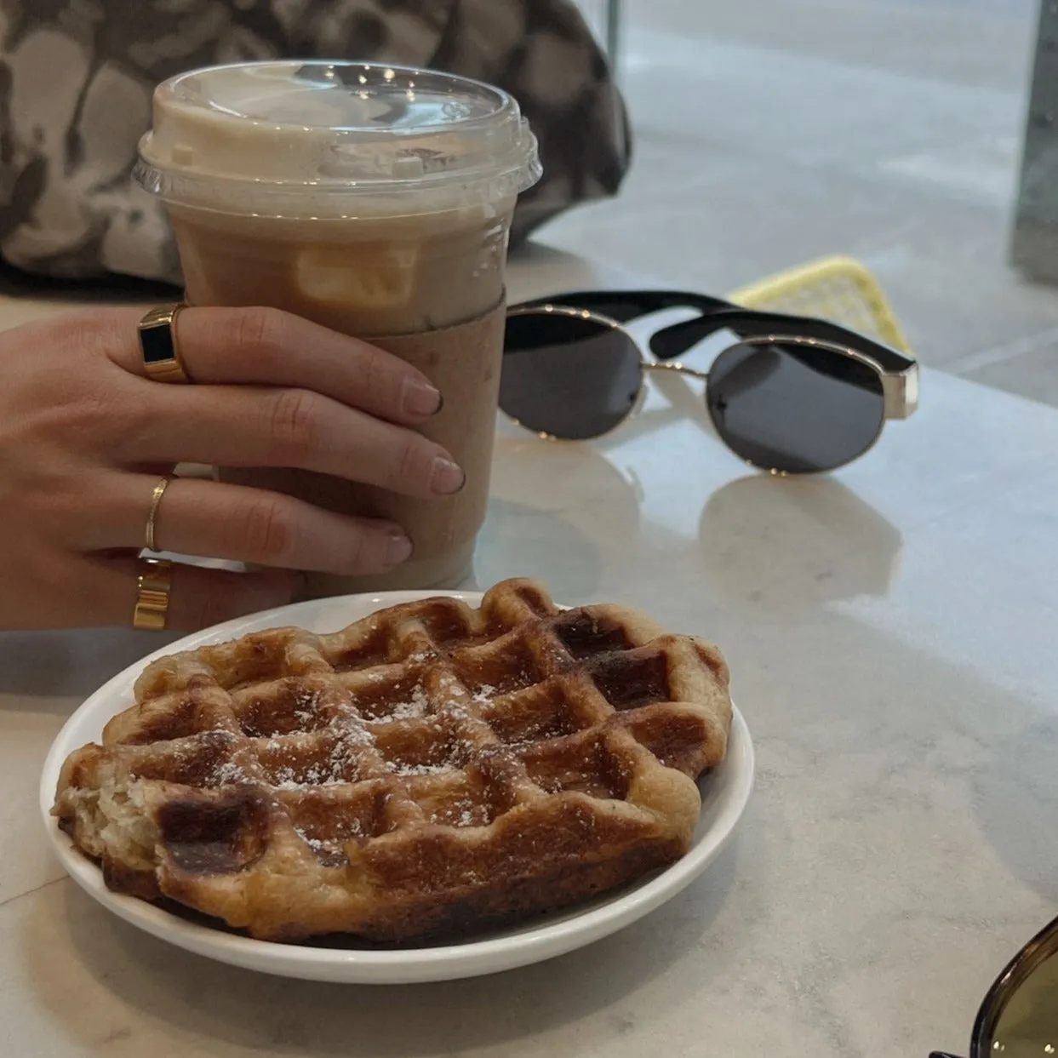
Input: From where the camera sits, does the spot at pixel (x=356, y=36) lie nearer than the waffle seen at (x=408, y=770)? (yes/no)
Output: no
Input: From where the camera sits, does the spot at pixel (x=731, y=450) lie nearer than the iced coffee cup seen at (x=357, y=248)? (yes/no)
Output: no
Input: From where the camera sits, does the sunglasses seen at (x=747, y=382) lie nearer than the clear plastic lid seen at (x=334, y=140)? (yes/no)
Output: no
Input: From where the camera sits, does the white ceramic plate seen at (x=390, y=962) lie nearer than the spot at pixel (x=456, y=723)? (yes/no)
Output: yes
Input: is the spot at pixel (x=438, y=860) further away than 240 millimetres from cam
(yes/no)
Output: yes
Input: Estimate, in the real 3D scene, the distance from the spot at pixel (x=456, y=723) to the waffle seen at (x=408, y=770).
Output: about 1.5 centimetres
